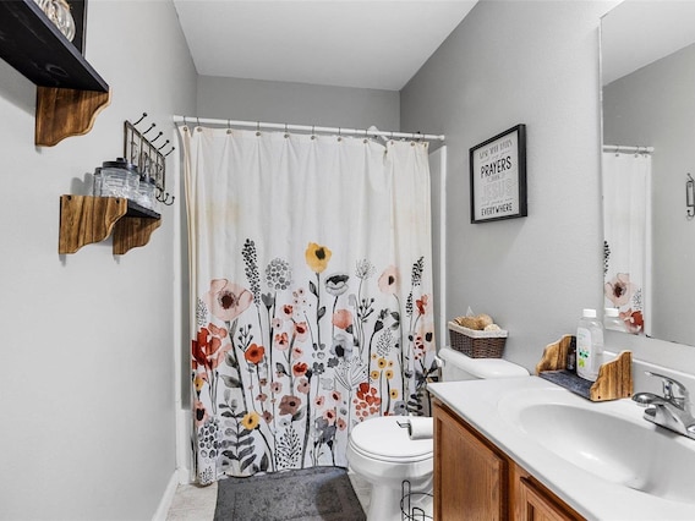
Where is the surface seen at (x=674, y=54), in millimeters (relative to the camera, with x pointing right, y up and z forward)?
(909, 574, 1112)

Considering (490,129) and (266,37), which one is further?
(266,37)

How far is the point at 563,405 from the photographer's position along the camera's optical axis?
117 centimetres

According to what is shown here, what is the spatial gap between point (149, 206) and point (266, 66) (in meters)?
1.91

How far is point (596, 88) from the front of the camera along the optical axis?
135 centimetres

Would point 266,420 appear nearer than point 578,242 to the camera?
No

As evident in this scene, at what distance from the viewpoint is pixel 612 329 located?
51.4 inches

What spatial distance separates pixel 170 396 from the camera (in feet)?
6.51

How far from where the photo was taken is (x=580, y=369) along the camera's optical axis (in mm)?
1317

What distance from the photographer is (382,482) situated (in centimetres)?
160

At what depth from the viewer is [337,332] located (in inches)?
88.2

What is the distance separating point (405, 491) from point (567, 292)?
1.07 meters

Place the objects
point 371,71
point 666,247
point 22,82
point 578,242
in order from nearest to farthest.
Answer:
point 22,82 → point 666,247 → point 578,242 → point 371,71

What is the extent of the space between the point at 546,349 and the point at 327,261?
1.19 meters

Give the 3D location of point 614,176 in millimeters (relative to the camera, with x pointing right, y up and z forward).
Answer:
(866, 272, 1289)

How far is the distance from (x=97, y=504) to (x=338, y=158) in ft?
6.09

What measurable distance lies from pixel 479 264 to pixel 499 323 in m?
0.33

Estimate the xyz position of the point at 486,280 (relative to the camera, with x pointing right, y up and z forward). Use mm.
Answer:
(698, -103, 1978)

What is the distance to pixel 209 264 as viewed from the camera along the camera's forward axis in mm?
2060

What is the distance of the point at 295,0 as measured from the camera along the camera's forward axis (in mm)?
2002

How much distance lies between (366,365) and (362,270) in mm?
562

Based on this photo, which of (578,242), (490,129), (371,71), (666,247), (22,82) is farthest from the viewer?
(371,71)

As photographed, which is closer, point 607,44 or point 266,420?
point 607,44
